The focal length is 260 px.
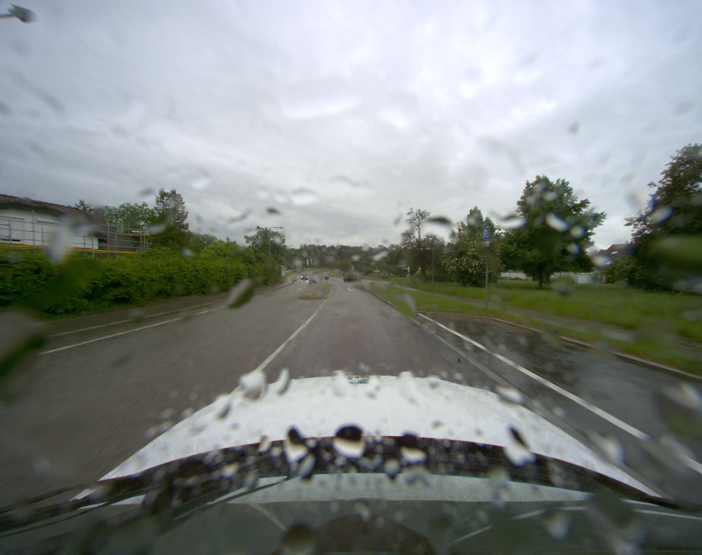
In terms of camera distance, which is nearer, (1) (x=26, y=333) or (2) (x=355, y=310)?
(1) (x=26, y=333)

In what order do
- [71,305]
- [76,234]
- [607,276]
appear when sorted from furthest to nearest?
[607,276] > [76,234] > [71,305]

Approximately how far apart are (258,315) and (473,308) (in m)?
8.88

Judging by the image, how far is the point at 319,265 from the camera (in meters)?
19.7

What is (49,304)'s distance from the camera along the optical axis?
355 inches

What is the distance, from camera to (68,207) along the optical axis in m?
28.5

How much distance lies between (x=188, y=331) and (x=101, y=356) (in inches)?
98.4

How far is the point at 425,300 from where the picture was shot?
13076 mm

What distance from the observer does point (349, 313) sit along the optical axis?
11.4m

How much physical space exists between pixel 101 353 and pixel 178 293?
440 inches

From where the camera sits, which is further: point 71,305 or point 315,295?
point 315,295

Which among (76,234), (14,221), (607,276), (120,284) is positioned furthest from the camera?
(607,276)

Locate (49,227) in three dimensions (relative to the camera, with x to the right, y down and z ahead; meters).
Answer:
(-21.07, -3.26, 18.08)

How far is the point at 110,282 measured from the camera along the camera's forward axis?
36.6 ft

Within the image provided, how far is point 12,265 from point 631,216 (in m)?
31.3

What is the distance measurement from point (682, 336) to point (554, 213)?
1567cm

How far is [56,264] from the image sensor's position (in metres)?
8.88

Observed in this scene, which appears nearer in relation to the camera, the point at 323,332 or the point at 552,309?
the point at 323,332

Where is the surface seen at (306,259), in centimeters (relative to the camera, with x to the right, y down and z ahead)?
(-372, -120, 1966)

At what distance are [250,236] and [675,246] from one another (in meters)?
63.6

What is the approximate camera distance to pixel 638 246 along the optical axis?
1807 cm

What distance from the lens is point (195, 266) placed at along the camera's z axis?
58.8ft

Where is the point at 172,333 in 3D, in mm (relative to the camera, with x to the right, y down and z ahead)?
(-5473, 1701, 7833)
